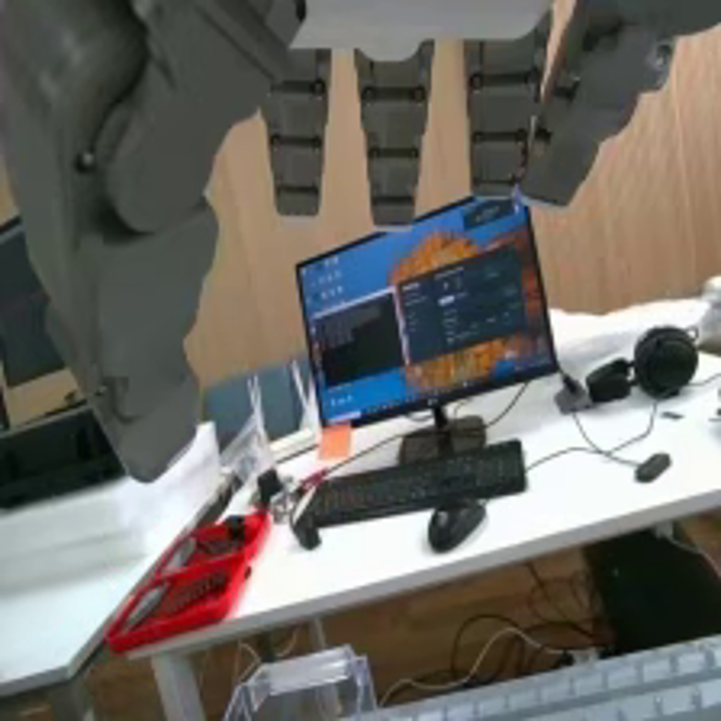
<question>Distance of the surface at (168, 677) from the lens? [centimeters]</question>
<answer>68.9 centimeters.</answer>
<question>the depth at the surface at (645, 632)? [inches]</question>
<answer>30.4 inches from the camera.</answer>
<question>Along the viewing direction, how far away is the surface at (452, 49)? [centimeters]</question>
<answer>Its depth is about 250.9 centimeters.</answer>
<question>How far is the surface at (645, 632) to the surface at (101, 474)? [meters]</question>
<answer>It comes to 1.136 meters.</answer>
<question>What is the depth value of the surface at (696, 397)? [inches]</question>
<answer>Estimated at 33.0 inches.</answer>
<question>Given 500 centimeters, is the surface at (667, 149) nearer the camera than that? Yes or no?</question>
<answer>yes</answer>
